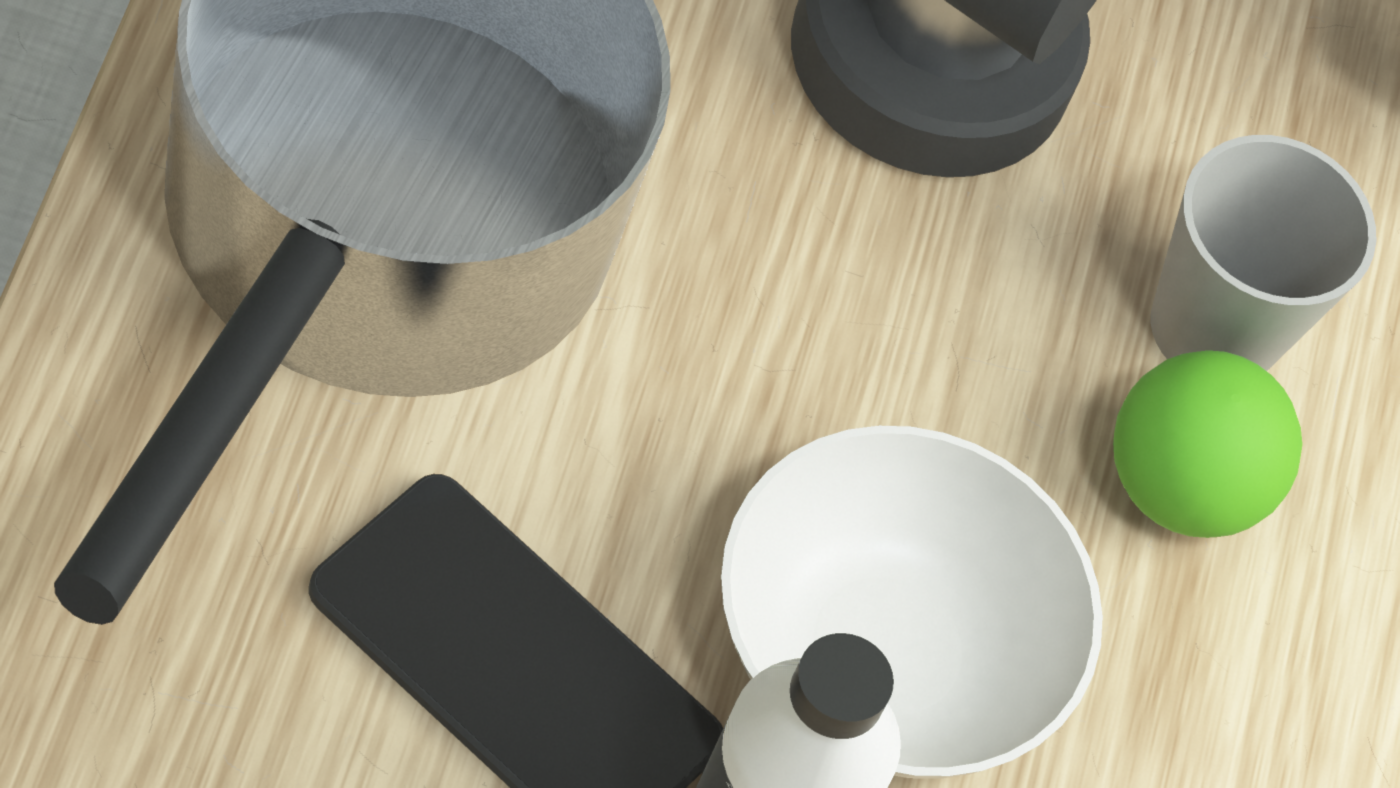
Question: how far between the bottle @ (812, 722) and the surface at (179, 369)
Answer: Approx. 1.0 ft.

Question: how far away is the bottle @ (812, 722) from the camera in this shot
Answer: Approx. 4.0 ft.

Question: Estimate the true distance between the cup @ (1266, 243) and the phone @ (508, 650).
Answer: Approx. 1.1 ft.

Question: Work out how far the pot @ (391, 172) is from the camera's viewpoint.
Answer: Approx. 4.7 ft.

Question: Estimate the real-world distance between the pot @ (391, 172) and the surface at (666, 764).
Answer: Approx. 0.8 ft.

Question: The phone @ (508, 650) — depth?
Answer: Approx. 4.4 ft.

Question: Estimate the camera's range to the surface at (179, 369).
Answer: Approx. 4.5 ft.

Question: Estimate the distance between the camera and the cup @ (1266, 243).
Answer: Approx. 4.8 ft.

